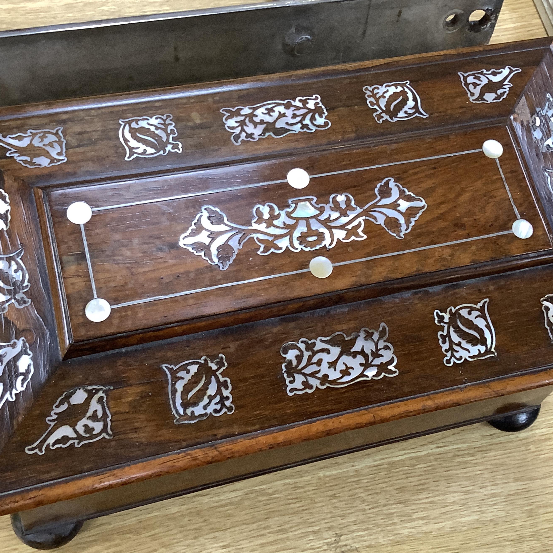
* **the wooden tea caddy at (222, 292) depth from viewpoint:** 0.345 meters
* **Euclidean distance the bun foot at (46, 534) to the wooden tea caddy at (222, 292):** 0.155 meters
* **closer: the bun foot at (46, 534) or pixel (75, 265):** pixel (75, 265)
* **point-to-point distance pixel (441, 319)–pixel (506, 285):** 0.037 meters
